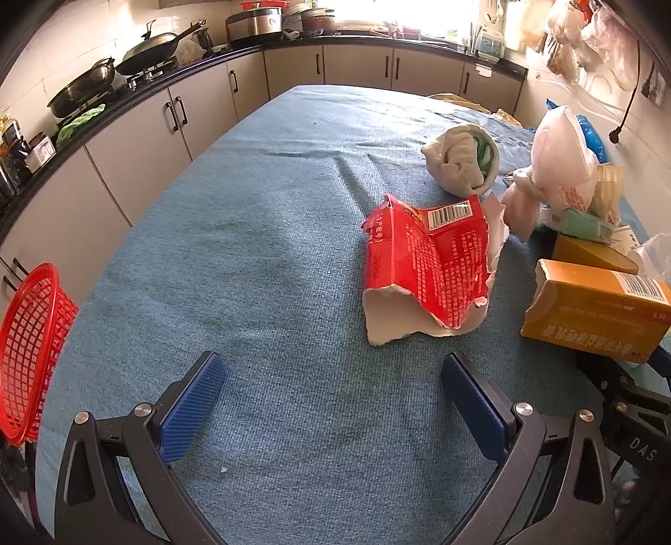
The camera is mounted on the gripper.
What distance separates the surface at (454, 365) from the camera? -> 9.6 centimetres.
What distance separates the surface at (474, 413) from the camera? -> 7.6 centimetres.
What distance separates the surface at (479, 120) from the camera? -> 30.1 centimetres.
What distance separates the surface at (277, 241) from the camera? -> 15.2 centimetres.
